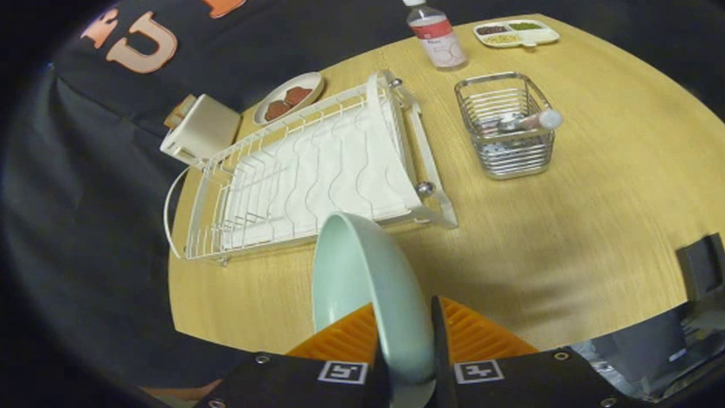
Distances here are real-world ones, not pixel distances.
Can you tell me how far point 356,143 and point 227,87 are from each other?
0.57 meters

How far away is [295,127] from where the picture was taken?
20.11 inches

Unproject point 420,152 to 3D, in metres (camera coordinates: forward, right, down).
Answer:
(0.357, 0.074, -0.078)

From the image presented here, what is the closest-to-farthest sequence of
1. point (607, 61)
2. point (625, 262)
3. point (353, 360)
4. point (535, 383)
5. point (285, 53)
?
point (535, 383), point (353, 360), point (625, 262), point (607, 61), point (285, 53)

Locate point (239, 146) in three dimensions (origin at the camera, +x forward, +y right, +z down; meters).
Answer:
(0.485, -0.233, -0.120)

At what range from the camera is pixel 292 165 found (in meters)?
0.47

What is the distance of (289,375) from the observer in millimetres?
72

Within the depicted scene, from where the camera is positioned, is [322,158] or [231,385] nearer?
[231,385]

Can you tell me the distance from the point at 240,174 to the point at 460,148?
0.42 metres

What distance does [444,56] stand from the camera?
37.7cm

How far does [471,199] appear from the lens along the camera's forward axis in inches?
12.07

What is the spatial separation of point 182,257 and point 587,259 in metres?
0.76

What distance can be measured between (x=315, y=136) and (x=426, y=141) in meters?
0.21

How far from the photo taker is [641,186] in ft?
0.66

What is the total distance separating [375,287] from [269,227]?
36.9 cm

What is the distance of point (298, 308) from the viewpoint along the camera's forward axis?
35.8 centimetres

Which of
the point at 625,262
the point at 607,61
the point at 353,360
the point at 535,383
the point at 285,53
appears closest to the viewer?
the point at 535,383

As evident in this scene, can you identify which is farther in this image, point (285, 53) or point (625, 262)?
point (285, 53)

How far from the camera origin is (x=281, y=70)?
671 millimetres

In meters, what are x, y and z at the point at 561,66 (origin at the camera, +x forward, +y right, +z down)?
(0.299, 0.289, -0.243)

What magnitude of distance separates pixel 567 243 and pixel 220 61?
87.2cm

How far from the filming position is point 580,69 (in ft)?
0.92

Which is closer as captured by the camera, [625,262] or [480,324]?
[480,324]
